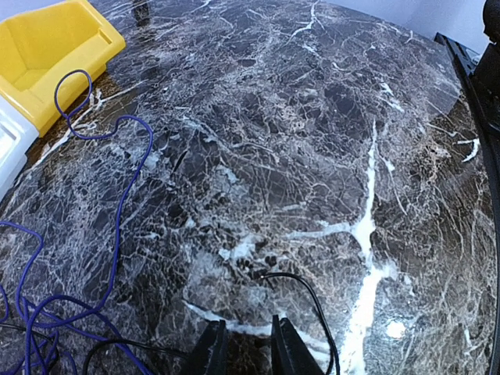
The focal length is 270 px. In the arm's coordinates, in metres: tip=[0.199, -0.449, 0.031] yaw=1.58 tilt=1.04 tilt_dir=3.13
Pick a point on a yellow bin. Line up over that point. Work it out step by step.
Yellow bin: pixel (61, 38)
Spot straight below the gripper: (248, 334)
Offset right in the image ≈ -0.187 m
Offset up in the image ≈ 0.229 m
Image right, in the arm's axes = (cos(yaw), sin(yaw)) = (cos(1.58), sin(1.58)) = (-0.009, 1.000)
Image up, in the arm's axes = (-sin(yaw), cos(yaw)) = (-1.000, -0.009)
Move = offset right × image right + offset up × image up = -0.187 × (-0.009, 1.000) + 0.229 × (-1.000, -0.009) = (-0.227, -0.189) m
Target = tip + move = (0.199, -0.449) + (-0.227, -0.189) = (-0.028, -0.638) m
Distance to move = √((-0.227)² + (-0.189)²) = 0.295 m
Already lined up (within 0.02 m)? 0.295 ≥ 0.02, so no
